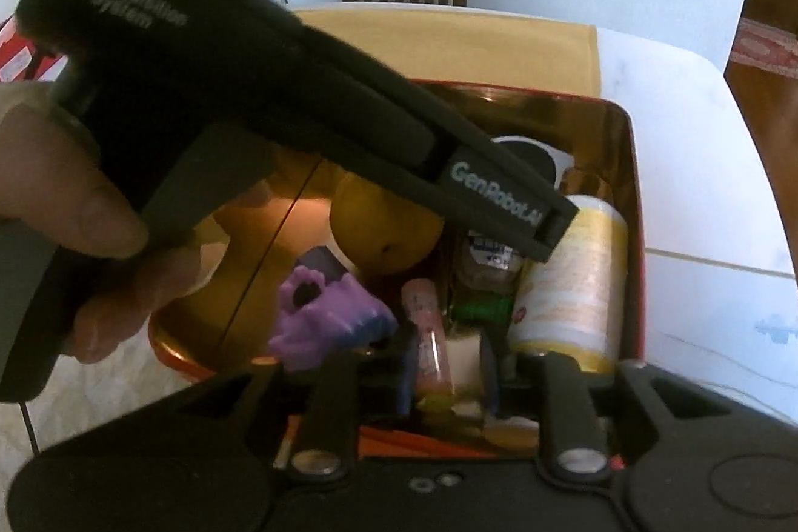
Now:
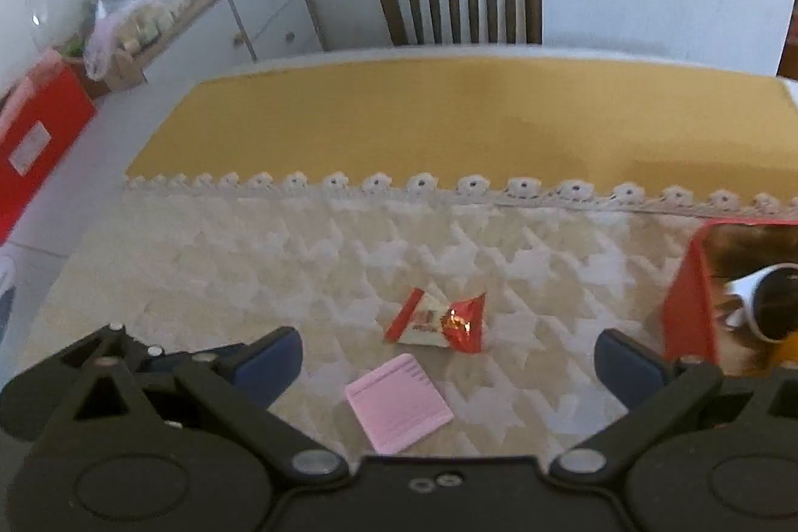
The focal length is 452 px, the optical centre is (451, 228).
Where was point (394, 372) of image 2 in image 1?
hidden
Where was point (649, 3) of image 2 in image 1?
[587, 3]
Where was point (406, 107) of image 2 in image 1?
hidden
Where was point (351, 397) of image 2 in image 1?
hidden
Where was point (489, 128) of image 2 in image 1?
hidden
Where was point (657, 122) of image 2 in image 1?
[424, 49]
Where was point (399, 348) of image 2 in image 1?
hidden
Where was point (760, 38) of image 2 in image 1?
[703, 47]
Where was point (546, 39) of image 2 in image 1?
hidden
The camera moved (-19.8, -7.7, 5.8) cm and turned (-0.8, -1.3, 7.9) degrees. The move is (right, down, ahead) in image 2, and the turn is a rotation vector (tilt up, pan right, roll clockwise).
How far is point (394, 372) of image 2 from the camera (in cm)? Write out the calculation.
Same point in image 1: hidden, so can't triangulate
Estimated depth ≈ 22.2 cm
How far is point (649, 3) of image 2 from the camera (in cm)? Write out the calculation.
Same point in image 1: (587, 3)
Lens distortion: too large to triangulate
Estimated depth ≈ 92.1 cm
